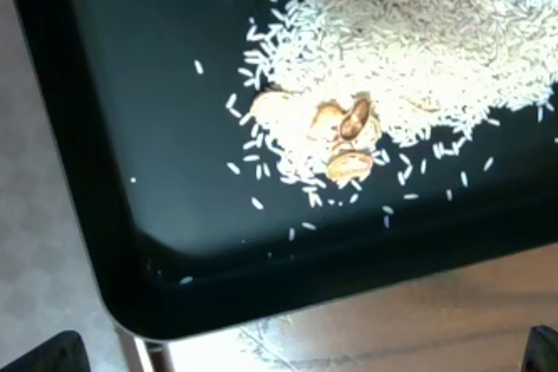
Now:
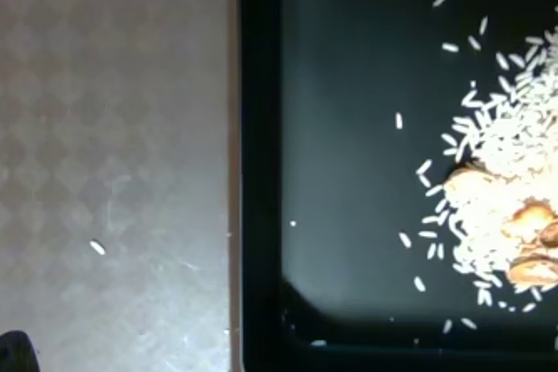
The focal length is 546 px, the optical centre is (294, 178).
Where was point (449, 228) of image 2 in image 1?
[268, 148]
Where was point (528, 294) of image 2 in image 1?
[350, 186]
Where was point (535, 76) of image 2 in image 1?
[300, 1]
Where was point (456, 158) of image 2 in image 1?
[256, 86]
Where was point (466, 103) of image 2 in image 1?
[251, 37]
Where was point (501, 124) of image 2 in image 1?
[285, 48]
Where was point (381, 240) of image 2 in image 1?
[214, 174]
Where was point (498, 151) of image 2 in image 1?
[288, 71]
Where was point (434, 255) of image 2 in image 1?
[262, 174]
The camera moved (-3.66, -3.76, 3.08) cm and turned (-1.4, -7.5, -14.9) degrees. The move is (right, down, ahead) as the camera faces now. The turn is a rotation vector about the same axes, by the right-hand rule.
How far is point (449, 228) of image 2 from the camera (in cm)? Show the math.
In image 1: (268, 148)
Lens distortion: small
With the camera's turn undone = (268, 148) rotated by (1.4, 7.5, 14.9) degrees = (349, 138)
Disparity in x = 349 - 449 = -100 px
Pixels from centre = 349 - 294 = 55 px
Depth = (focal length * move right - pixels from centre * move ahead) / disparity = (546 * (-3.66) - 55 * 3.08) / (-100) = (-1998.36 - 169.4) / (-100) = -2167.76 / (-100) = 21.7 cm
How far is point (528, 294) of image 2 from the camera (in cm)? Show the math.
In image 1: (350, 186)
Lens distortion: small
With the camera's turn undone = (350, 186) rotated by (1.4, 7.5, 14.9) degrees = (420, 197)
Disparity in x = 420 - 528 = -108 px
Pixels from centre = 420 - 294 = 126 px
Depth = (focal length * move right - pixels from centre * move ahead) / disparity = (546 * (-3.66) - 126 * 3.08) / (-108) = (-1998.36 - 388.08) / (-108) = -2386.44 / (-108) = 22.1 cm
